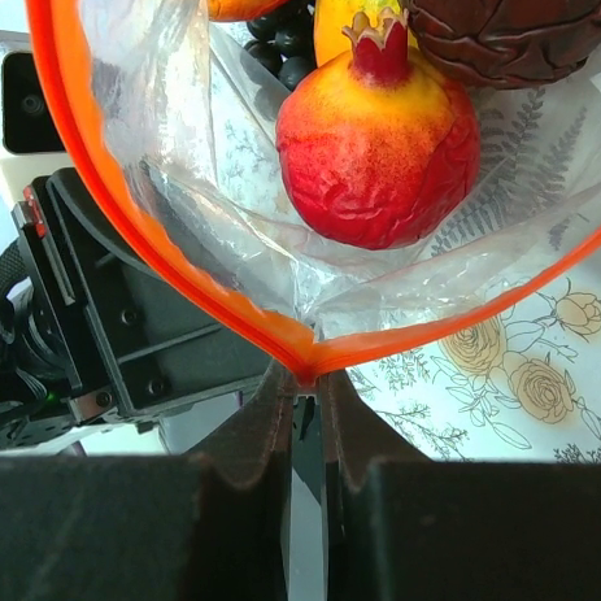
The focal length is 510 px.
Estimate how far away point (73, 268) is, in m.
0.198
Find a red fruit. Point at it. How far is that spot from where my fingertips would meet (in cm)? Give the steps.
Where the fingertips would meet: at (309, 368), depth ≈ 14.9 cm
Red fruit: at (379, 134), depth ≈ 13.7 cm
Ahead = object depth − fingertip depth = 13.7 − 14.9 = -1.2 cm
Right of the fingertips ≈ 1.9 cm
Down from the fingertips ≈ -6.5 cm
Total distance = √(ahead² + right² + down²) = √((-1.2)² + 1.9² + (-6.5)²) = 6.9 cm
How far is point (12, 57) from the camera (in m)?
0.190
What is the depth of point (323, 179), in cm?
14.5
